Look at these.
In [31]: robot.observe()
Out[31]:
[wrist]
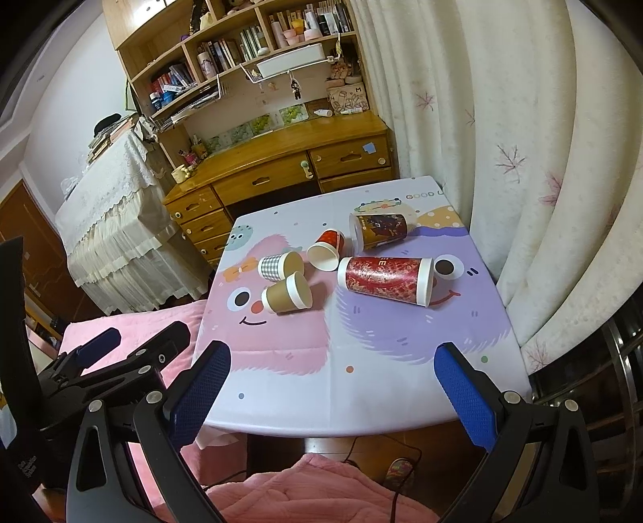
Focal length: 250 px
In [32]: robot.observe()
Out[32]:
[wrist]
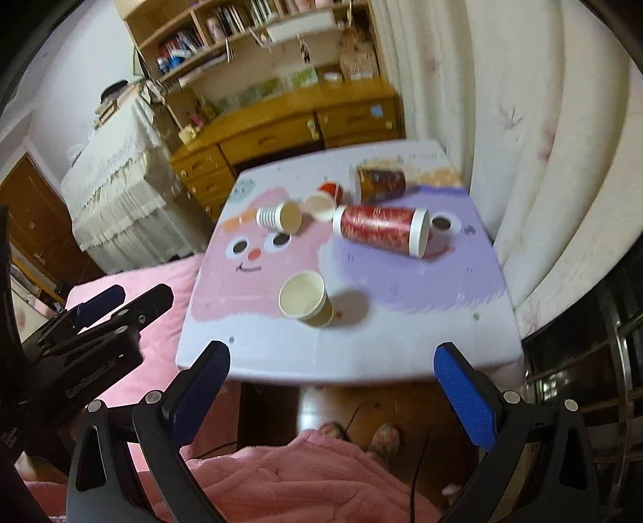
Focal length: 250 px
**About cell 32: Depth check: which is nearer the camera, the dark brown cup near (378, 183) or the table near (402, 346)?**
The table.

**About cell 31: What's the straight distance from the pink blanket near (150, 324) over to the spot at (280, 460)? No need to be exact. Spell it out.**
Eighty-six centimetres.

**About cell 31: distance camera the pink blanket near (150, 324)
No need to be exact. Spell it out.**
Eighty-three centimetres.

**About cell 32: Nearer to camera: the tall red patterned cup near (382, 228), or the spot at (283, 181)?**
The tall red patterned cup near (382, 228).

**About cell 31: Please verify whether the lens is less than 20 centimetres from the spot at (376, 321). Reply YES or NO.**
NO.

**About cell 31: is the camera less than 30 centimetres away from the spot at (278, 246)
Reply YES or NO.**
NO.

